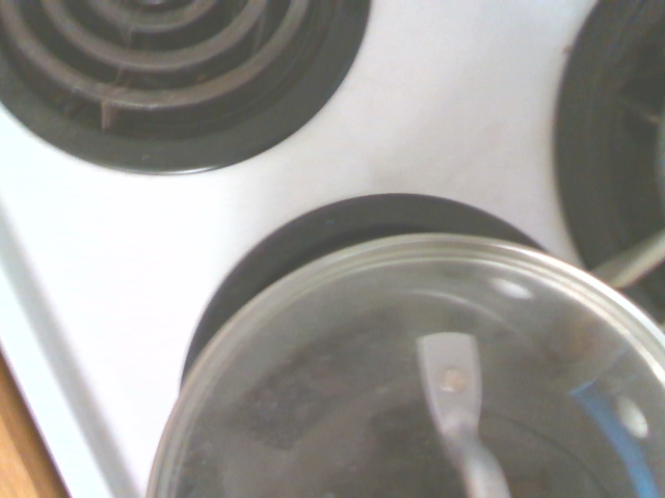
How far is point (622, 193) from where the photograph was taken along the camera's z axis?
27.9 cm

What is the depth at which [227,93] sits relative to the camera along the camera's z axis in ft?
0.90

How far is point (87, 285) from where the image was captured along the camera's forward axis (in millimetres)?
270

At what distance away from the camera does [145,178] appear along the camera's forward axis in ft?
0.91

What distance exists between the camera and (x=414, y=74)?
0.937 feet

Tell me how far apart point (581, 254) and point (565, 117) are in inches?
2.43

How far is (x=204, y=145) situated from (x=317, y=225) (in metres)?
0.06

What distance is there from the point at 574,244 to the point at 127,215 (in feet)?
0.64

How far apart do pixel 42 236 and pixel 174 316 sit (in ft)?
0.22

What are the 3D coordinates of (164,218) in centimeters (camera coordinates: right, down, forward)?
(-7.3, -1.1, 27.5)

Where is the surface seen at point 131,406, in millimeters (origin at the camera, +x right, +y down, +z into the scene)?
(-85, 68, 266)

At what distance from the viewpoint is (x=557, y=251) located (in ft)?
0.92

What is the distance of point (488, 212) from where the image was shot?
28.0cm

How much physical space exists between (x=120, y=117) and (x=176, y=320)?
0.09 meters

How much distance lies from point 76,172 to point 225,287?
0.08 metres

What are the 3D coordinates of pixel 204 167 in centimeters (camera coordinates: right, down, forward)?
(-5.6, -3.3, 27.4)

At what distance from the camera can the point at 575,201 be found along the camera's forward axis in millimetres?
279

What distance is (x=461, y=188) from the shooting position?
281 mm
